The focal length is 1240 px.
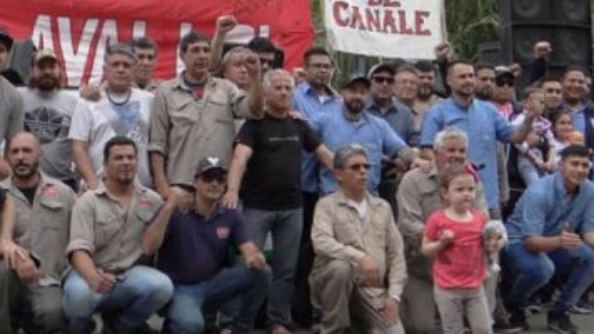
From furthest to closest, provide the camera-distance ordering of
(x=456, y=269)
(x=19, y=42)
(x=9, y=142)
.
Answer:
1. (x=19, y=42)
2. (x=9, y=142)
3. (x=456, y=269)

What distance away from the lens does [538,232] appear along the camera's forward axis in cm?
895

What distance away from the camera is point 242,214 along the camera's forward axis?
8.27 metres

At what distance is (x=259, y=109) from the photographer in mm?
8139

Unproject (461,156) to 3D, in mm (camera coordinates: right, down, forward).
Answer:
(1056, -70, 8013)

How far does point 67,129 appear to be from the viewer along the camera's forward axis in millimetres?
8405

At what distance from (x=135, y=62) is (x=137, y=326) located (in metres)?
1.98

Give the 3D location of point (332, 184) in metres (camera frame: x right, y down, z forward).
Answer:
(0.25, 0.12, 8.77)

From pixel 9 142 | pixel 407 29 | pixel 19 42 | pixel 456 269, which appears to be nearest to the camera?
pixel 456 269

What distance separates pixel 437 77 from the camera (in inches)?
426

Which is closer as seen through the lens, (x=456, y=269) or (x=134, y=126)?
(x=456, y=269)

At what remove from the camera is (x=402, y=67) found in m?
9.96

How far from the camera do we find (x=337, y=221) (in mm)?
8099

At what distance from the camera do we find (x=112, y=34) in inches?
426

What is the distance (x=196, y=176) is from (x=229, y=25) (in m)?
1.08

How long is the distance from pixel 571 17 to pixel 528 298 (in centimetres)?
432

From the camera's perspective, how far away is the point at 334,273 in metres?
7.94

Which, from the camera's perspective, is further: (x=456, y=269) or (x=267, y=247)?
(x=267, y=247)

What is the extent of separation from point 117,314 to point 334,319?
137 cm

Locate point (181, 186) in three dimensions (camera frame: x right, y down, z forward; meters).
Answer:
(-0.76, 0.13, 8.07)

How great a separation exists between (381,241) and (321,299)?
0.55m

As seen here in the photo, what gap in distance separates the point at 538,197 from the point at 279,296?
6.70ft
